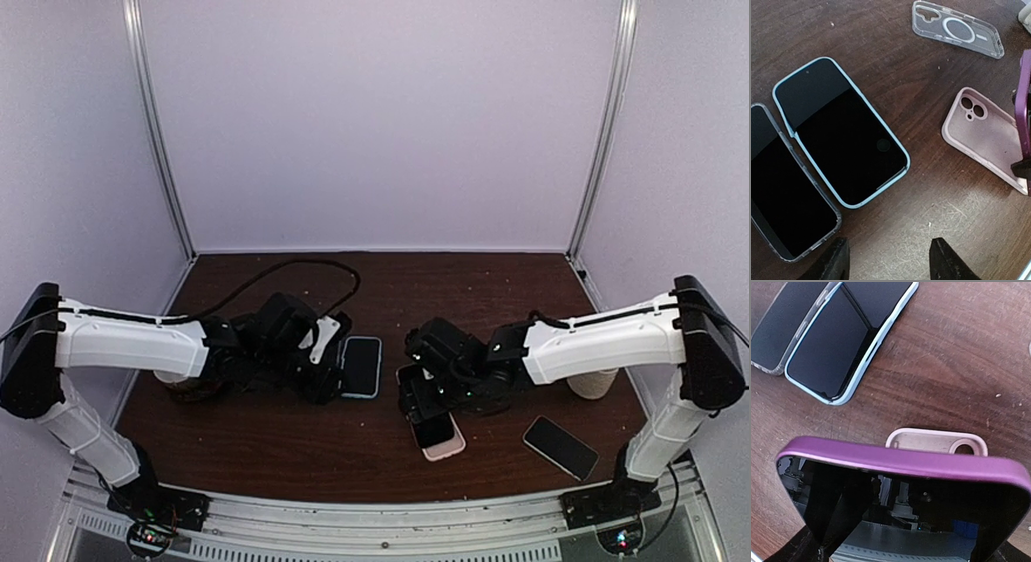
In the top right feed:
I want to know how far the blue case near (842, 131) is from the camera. 17.7 cm
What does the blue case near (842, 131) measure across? 7.7 cm
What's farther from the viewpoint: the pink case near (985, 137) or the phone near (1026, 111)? the pink case
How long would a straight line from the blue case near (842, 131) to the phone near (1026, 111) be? 14.9 cm
